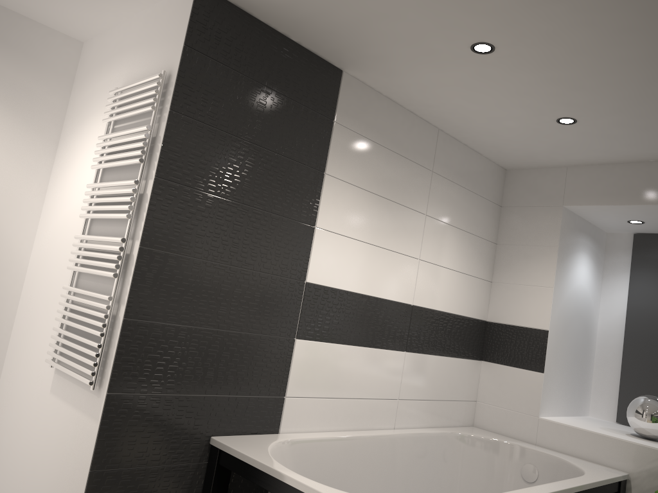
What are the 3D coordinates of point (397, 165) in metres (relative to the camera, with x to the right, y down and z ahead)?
(0.40, -0.36, 3.31)

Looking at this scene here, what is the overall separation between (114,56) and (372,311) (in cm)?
189

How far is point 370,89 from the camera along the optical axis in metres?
3.13

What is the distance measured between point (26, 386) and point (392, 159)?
2207 mm

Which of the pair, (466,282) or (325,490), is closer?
(325,490)

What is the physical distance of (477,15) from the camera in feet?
7.42

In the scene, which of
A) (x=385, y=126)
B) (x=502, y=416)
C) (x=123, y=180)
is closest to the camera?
(x=123, y=180)

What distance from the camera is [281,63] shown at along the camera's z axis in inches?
106

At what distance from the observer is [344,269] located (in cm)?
301

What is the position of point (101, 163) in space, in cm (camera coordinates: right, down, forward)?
(-104, -29, 260)

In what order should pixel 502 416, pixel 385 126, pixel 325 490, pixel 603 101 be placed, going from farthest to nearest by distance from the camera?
pixel 502 416 → pixel 385 126 → pixel 603 101 → pixel 325 490

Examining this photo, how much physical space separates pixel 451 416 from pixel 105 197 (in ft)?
8.45

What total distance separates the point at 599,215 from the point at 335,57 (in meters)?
2.26

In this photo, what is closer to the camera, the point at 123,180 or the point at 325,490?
the point at 325,490

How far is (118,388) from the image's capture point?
2.15 meters

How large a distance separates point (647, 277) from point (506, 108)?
198 cm

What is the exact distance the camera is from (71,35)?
3142mm

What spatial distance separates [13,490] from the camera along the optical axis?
8.25 ft

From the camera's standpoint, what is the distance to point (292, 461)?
2.63m

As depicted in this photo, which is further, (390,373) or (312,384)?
(390,373)

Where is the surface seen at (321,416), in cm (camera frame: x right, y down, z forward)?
(-4, 96, 291)

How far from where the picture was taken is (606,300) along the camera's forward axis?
4.33 m

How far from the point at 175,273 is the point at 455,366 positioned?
219 cm
